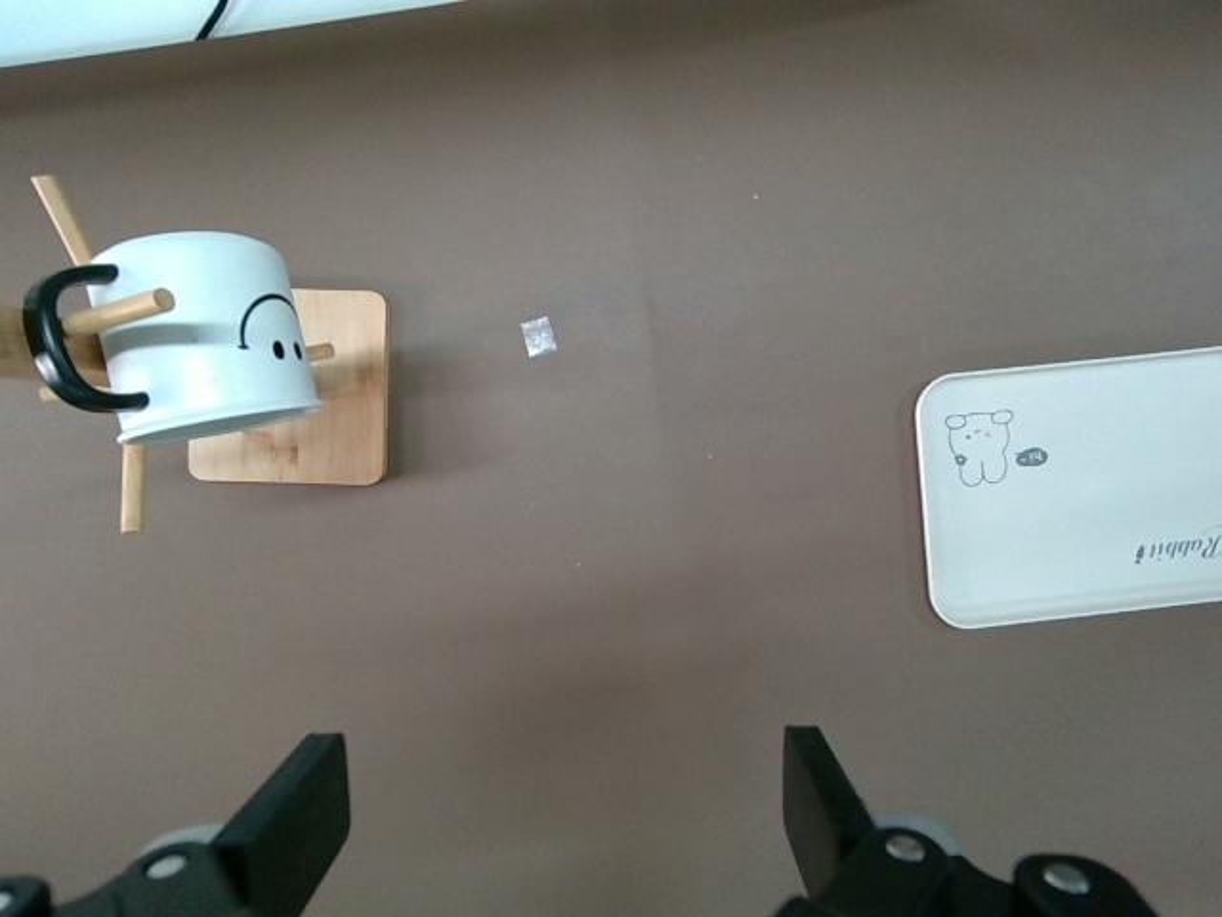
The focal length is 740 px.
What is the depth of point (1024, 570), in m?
0.637
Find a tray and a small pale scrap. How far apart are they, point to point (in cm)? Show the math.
Tray: at (1072, 476), depth ~ 63.5 cm
Small pale scrap: at (537, 333), depth ~ 62.2 cm
Difference across the image ~ 47.6 cm
Depth difference = 63.5 - 62.2 = 1.3 cm
Straight-line distance = sqrt(difference across the image**2 + depth difference**2) = sqrt(47.6**2 + 1.3**2) = 47.6 cm
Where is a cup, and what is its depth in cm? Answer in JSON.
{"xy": [214, 367], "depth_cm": 33.6}
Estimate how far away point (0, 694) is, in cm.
62.4
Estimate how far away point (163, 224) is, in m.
0.611
